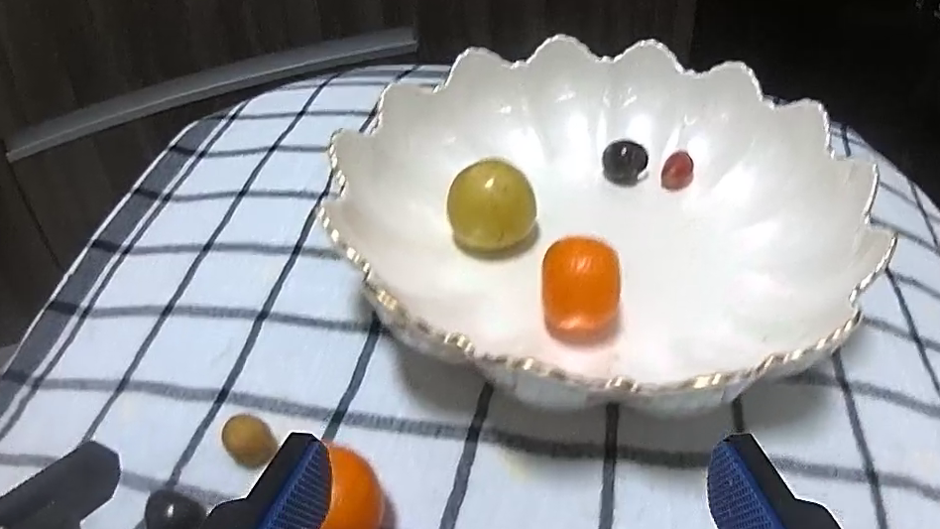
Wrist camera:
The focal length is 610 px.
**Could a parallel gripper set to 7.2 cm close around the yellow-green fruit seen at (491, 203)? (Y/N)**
Y

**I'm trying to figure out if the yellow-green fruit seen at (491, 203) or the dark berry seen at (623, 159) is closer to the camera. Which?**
yellow-green fruit

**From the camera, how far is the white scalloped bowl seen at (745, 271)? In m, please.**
0.323

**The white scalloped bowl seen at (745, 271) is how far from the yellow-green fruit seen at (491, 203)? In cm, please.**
14.4

